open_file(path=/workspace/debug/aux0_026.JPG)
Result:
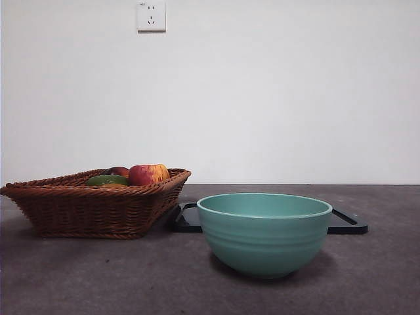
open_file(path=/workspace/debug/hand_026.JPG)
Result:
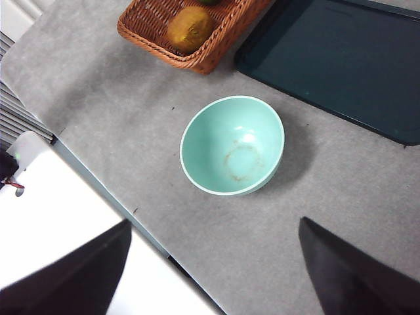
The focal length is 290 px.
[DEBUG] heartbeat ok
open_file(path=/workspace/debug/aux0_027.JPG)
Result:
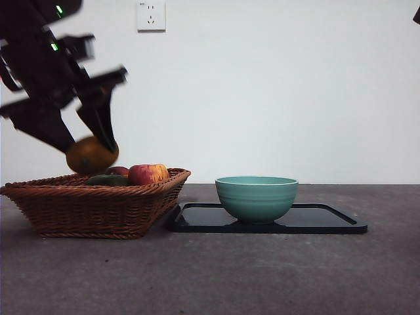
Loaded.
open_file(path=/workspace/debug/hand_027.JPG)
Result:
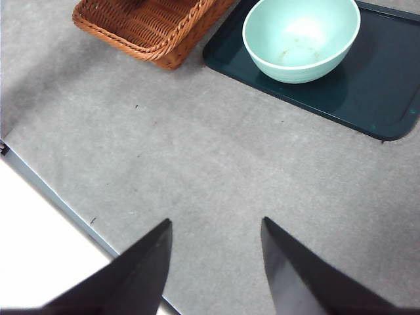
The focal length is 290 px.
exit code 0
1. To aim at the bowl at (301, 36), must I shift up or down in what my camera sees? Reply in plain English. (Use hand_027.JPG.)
Aiming the end effector at the bowl at (301, 36) requires, in the camera image, a move up.
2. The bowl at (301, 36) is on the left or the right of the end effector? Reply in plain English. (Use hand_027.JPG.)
Aligning the TCP with the bowl at (301, 36) requires a shift to the right.
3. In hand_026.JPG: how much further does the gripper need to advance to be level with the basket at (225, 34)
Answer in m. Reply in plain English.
For the fingertips to be even with the basket at (225, 34), the arm must advance 0.311m.
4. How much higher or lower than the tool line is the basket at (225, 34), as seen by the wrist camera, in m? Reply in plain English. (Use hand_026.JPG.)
In the gripper's frame, the basket at (225, 34) sits relative to its pointing line, up or down, at 0.081m up.
